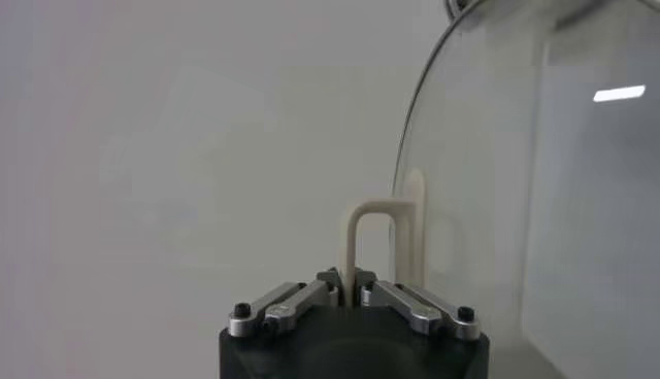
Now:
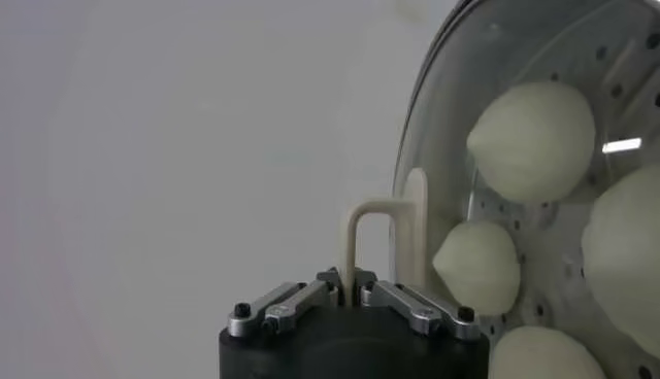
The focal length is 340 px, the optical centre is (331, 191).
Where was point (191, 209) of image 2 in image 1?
out of view
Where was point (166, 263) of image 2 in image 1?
[239, 27]
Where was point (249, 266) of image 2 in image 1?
[308, 29]
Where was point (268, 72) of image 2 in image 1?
out of view
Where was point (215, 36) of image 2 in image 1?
out of view
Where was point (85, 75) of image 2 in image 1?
out of view
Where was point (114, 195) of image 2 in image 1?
out of view
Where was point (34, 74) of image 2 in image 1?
out of view
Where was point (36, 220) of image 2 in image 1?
out of view
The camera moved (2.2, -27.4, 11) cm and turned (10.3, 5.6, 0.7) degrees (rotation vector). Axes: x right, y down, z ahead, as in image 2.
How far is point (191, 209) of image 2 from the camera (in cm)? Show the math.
Match in image 1: out of view, so can't triangulate
Depth by eye ≈ 49.3 cm
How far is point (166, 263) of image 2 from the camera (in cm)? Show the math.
Match in image 1: (239, 27)
Lens distortion: small
Without the rotation = (239, 27) rotated by (-10.3, -5.6, -0.7) degrees = (208, 95)
Disparity in y = 95 − 263 = -168 px
Pixels from centre = 95 − 191 = -96 px
Depth = (focal length × move down − pixels from centre × move ahead) / disparity = (340 × (-27.4) − (-96) × 11) / (-168) = (-9316 − (-1056)) / (-168) = -8260 / (-168) = 49.2 cm
